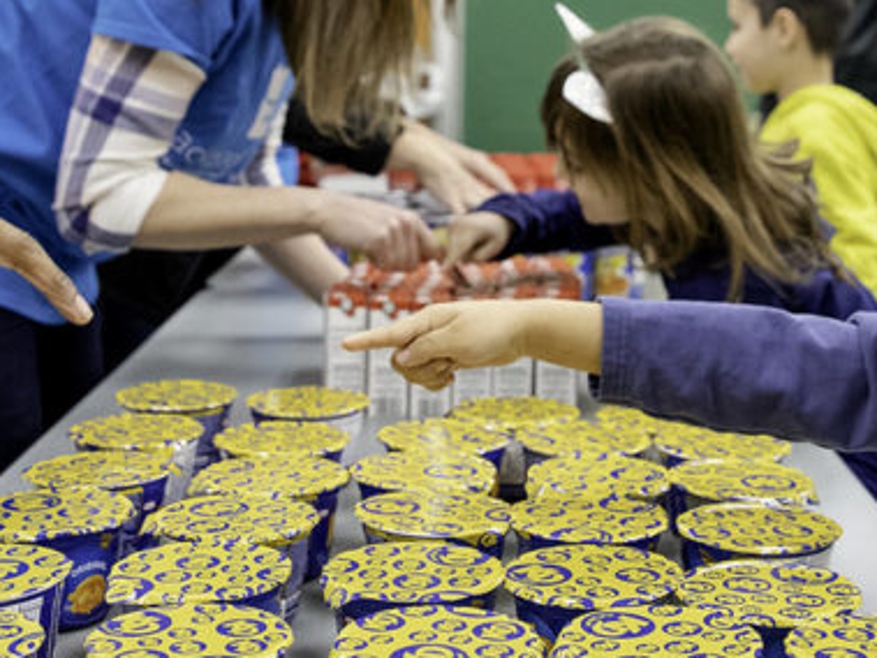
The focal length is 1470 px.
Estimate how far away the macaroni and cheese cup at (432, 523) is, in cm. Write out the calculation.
Endpoints: (355, 509), (509, 528)
Actual size: about 11.7 cm
Size in the image = sqrt((509 - 355)^2 + (528 - 509)^2) = 155 px
Depth = focal length * actual size / size in the image = 1470 * 11.7 / 155 = 111.0 cm
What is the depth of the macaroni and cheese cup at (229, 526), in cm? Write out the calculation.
Endpoints: (144, 521), (298, 601)
Actual size: about 12.7 cm
Size in the image = sqrt((298 - 144)^2 + (601 - 521)^2) = 174 px
Depth = focal length * actual size / size in the image = 1470 * 12.7 / 174 = 107.3 cm
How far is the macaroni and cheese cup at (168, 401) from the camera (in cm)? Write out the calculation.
Endpoints: (116, 397), (235, 397)
Actual size: about 11.4 cm
Size in the image = 235 - 116 = 119 px
Depth = focal length * actual size / size in the image = 1470 * 11.4 / 119 = 140.8 cm
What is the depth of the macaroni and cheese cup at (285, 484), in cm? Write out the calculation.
Endpoints: (199, 471), (327, 562)
Actual size: about 12.6 cm
Size in the image = sqrt((327 - 199)^2 + (562 - 471)^2) = 157 px
Depth = focal length * actual size / size in the image = 1470 * 12.6 / 157 = 118.0 cm
